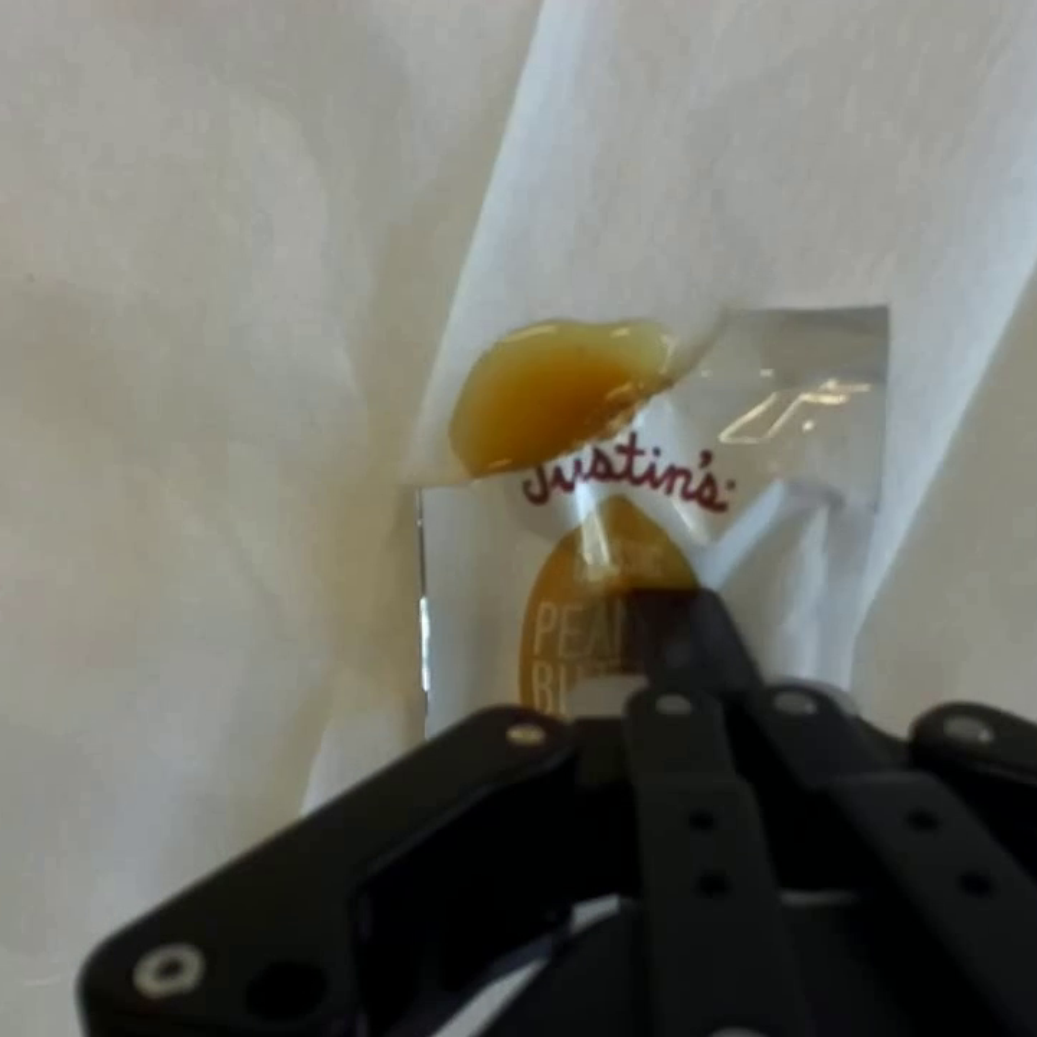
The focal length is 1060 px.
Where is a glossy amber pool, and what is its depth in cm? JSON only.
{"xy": [556, 388], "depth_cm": 15.7}
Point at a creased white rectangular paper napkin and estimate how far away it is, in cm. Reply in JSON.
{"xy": [136, 476], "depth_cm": 17.1}
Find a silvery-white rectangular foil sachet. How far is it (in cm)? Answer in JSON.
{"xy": [664, 533], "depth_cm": 15.8}
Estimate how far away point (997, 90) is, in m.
0.144
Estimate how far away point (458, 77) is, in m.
0.147
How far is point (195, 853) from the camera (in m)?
0.198
